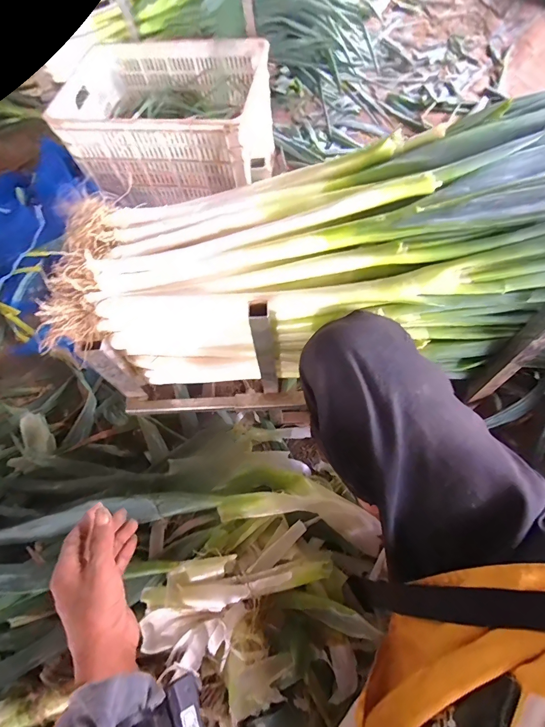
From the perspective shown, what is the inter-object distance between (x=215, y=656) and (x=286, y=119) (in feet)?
5.280

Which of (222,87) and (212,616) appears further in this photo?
(222,87)

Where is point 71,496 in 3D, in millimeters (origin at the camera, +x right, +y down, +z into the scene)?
(-394, 261, 714)

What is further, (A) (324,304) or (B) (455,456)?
(A) (324,304)

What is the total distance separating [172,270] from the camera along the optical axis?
51.2 centimetres

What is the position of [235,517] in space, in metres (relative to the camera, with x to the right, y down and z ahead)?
(-0.061, 0.250, 0.591)

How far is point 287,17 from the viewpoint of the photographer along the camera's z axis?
107.4cm

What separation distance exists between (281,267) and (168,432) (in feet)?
1.548

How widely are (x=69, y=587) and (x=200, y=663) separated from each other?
28.7 centimetres

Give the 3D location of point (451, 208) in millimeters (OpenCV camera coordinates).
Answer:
(198, -171, 401)

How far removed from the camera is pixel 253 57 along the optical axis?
0.999 metres

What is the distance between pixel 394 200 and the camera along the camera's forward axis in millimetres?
439

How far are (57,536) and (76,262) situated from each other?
1.643 feet

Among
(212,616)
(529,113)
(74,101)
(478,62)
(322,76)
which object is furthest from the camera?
(478,62)

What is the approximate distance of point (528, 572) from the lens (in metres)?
0.342

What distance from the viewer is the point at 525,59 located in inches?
59.48

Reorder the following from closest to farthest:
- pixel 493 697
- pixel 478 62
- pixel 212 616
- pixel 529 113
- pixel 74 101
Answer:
pixel 493 697 < pixel 529 113 < pixel 212 616 < pixel 74 101 < pixel 478 62

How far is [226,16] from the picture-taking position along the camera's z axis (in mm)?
1042

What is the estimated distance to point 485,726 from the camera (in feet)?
0.982

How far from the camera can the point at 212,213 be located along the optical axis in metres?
0.533

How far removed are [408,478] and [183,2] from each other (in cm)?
140.9

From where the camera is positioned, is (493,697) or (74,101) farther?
(74,101)

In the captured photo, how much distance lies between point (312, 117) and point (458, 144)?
1074 mm
